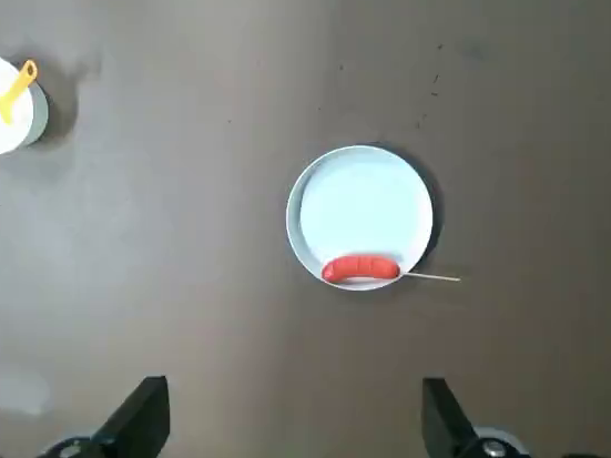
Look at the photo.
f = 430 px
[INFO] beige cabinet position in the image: No beige cabinet visible.
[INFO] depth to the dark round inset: Not in view.
[INFO] the point at 128,327 camera depth: 61 cm.
[INFO] sausages (x, y): 360,271
